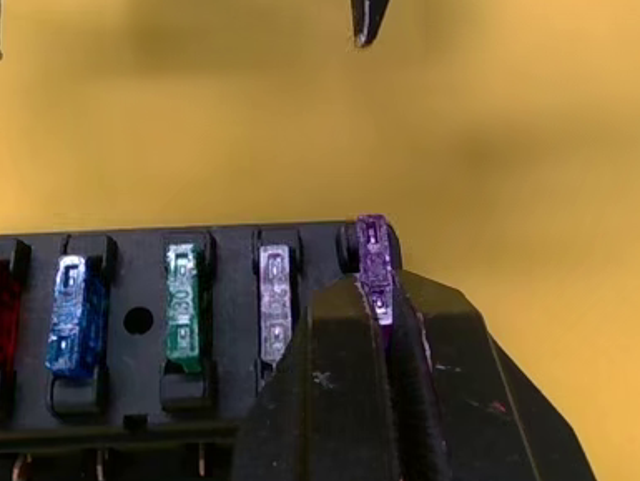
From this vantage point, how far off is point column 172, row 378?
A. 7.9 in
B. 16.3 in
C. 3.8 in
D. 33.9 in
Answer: C
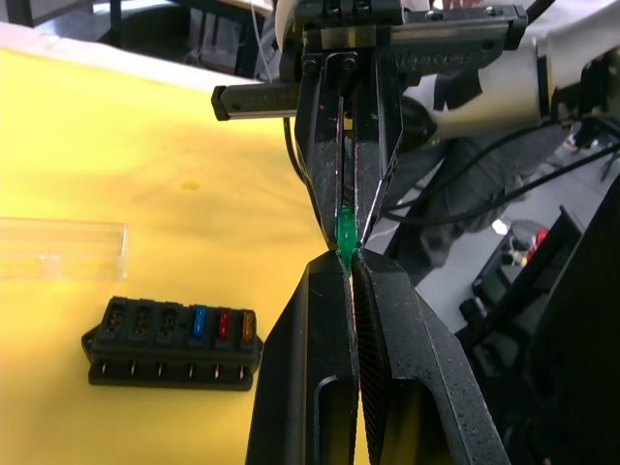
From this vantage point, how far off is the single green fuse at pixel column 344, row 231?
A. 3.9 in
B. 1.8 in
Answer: A
